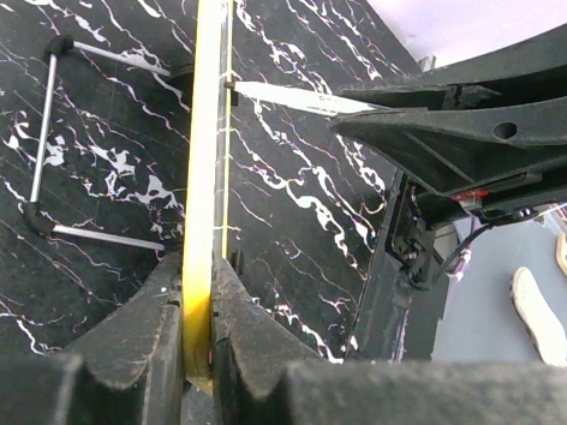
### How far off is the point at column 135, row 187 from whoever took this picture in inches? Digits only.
15.2

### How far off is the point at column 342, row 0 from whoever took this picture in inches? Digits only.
27.7

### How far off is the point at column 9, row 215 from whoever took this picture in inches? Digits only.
12.2

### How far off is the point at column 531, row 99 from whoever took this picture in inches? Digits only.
10.4

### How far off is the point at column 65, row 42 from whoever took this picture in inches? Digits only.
14.7

